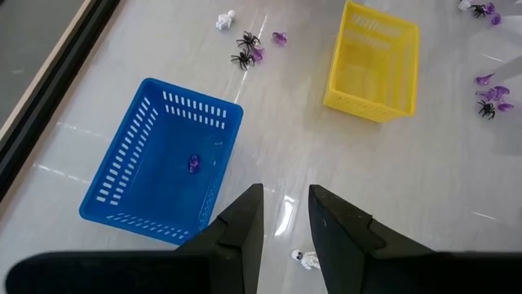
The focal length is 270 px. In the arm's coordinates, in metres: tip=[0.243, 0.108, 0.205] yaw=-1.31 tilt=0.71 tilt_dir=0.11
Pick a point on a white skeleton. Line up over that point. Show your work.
White skeleton: pixel (307, 257)
Going straight down, the gripper lands at: (250, 228)
Offset right in the image ≈ 0.066 m
Offset up in the image ≈ -0.032 m
Image right, in the arm's axes = (cos(yaw), sin(yaw)) = (cos(-1.31), sin(-1.31)) = (0.258, -0.966)
Image up, in the arm's axes = (-sin(yaw), cos(yaw)) = (0.966, 0.258)
Move = offset right × image right + offset up × image up = 0.066 × (0.258, -0.966) + (-0.032) × (0.966, 0.258) = (-0.014, -0.072) m
New position = tip + move = (0.243, 0.108) + (-0.014, -0.072) = (0.229, 0.036) m
Distance to move = √((-0.014)² + (-0.072)²) = 0.073 m
Lined up before moving (within 0.02 m)? 0.073 ≥ 0.02, so no
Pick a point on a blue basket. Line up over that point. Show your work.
Blue basket: pixel (151, 199)
Going straight down, the gripper lands at: (250, 228)
Offset right in the image ≈ -0.113 m
Offset up in the image ≈ 0.030 m
Image right, in the arm's axes = (cos(yaw), sin(yaw)) = (cos(-1.31), sin(-1.31)) = (0.258, -0.966)
Image up, in the arm's axes = (-sin(yaw), cos(yaw)) = (0.966, 0.258)
Move = offset right × image right + offset up × image up = -0.113 × (0.258, -0.966) + 0.030 × (0.966, 0.258) = (0.000, 0.117) m
New position = tip + move = (0.243, 0.108) + (0.000, 0.117) = (0.243, 0.225) m
Distance to move = √(0.000² + 0.117²) = 0.117 m
Lined up before moving (within 0.02 m)? 0.117 ≥ 0.02, so no
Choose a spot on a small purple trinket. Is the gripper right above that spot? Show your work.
Small purple trinket: pixel (278, 36)
Going straight down, the gripper lands at: (250, 228)
Offset right in the image ≈ 0.038 m
Offset up in the image ≈ 0.275 m
Image right, in the arm's axes = (cos(yaw), sin(yaw)) = (cos(-1.31), sin(-1.31)) = (0.258, -0.966)
Image up, in the arm's axes = (-sin(yaw), cos(yaw)) = (0.966, 0.258)
Move = offset right × image right + offset up × image up = 0.038 × (0.258, -0.966) + 0.275 × (0.966, 0.258) = (0.275, 0.034) m
New position = tip + move = (0.243, 0.108) + (0.275, 0.034) = (0.518, 0.142) m
Distance to move = √(0.275² + 0.034²) = 0.277 m
Lined up (within 0.02 m)? 0.277 ≥ 0.02, so no
